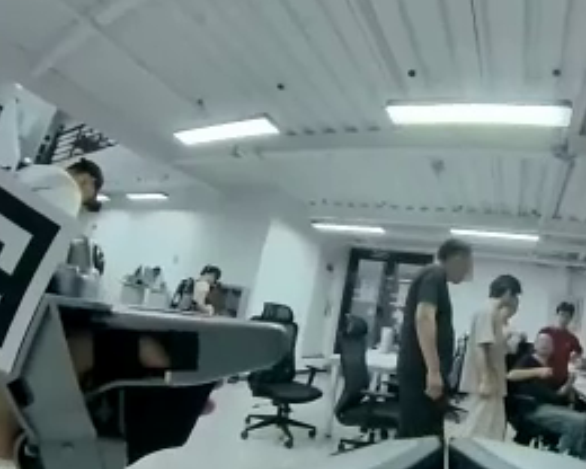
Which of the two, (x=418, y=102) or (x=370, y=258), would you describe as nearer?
(x=418, y=102)

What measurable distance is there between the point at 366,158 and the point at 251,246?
2257 millimetres

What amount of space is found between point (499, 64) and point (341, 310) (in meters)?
3.910

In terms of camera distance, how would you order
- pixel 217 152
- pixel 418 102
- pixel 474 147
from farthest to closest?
1. pixel 217 152
2. pixel 474 147
3. pixel 418 102

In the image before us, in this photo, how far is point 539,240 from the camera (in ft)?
12.123

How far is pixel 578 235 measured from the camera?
3.315 meters

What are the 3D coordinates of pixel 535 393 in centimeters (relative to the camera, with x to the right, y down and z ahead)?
(195.2, 137.7, 214.7)

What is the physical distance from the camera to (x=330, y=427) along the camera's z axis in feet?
9.554

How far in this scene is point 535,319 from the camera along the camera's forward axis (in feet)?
12.140

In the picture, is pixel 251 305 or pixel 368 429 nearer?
pixel 368 429

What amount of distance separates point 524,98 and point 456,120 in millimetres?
651

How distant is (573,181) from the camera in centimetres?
268.8

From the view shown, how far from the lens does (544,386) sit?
7.102 feet

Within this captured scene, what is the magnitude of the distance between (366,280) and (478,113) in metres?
3.279

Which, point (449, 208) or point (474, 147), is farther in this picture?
point (449, 208)

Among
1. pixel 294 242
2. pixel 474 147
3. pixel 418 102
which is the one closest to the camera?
pixel 418 102

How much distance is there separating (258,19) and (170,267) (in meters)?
4.347

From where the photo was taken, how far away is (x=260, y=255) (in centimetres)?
509.0

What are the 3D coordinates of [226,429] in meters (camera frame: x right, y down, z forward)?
(-0.705, 1.704, 2.953)

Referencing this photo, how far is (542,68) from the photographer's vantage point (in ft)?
5.615

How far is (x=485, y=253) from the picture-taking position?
14.267 ft

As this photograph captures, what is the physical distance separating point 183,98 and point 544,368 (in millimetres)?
4324

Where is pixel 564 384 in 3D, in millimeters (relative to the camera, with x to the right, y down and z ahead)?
(2371, 1397, 2194)
